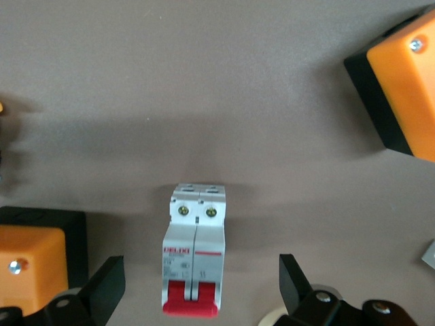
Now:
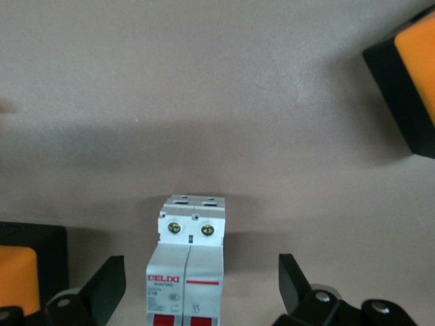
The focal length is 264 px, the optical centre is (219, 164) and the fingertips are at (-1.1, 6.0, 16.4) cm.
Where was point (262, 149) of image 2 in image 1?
[257, 144]
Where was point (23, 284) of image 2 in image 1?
[55, 259]
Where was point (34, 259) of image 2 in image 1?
[62, 237]
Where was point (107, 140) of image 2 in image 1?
[121, 136]
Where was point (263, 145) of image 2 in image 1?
[258, 141]
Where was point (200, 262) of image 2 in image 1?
[205, 238]
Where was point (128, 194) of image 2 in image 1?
[140, 183]
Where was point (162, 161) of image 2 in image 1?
[170, 154]
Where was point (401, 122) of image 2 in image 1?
[376, 121]
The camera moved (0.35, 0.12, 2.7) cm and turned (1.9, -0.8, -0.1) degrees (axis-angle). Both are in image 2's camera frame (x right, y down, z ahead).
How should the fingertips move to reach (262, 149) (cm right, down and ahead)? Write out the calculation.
In image 1: (257, 144)
Lens distortion: small
Without the rotation = (257, 144) rotated by (-1.9, 0.8, 0.1) degrees = (261, 153)
Parallax in y = 153 − 149 = 4 px, too small to triangulate
Estimated depth ≈ 17.3 cm
Right of the camera = (x − centre x) × depth / focal length = (262 − 219) × 17.3 / 264 = 2.8 cm
Down from the camera = (y − centre y) × depth / focal length = (149 − 164) × 17.3 / 264 = -1.0 cm
Offset = (right, down, depth) − fingertips = (2.8, -1.0, 17.3) − (-1.1, 6.0, 16.4) = (3.9, -7.0, 0.9) cm
Between the fingers? no
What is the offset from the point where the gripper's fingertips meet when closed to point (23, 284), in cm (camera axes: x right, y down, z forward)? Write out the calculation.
In image 1: (55, 259)
Lens distortion: small
Without the rotation = (55, 259) rotated by (-1.9, 0.8, 0.1) degrees = (58, 268)
Parallax in x = 58 − 23 = 35 px
Pixels from centre = 58 − 219 = -161 px
Depth = (focal length × move right − pixels from centre × move ahead) / parallax = (264 × 0.35 − (-161) × 2.7) / 35 = (92.4 − (-434.7)) / 35 = 527.1 / 35 = 15.1 cm
Right of the camera ≈ -11.3 cm
Down from the camera ≈ 7.0 cm
Offset = (right, down, depth) − fingertips = (-11.3, 7.0, 15.1) − (-1.1, 6.0, 16.4) = (-10.2, 1.0, -1.3) cm
Between the fingers? no
